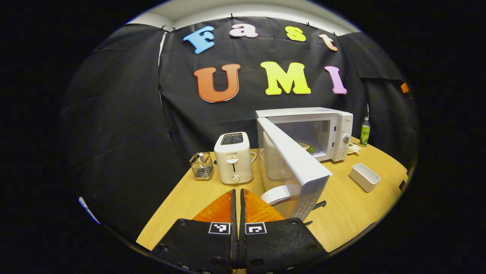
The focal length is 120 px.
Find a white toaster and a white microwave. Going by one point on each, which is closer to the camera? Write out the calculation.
White toaster: at (232, 147), depth ≈ 36.5 cm
White microwave: at (317, 126), depth ≈ 47.9 cm
Depths: 36.5 < 47.9
Closer: white toaster
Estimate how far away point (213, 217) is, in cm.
7.8
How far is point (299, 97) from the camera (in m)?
0.73
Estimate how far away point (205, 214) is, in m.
0.08
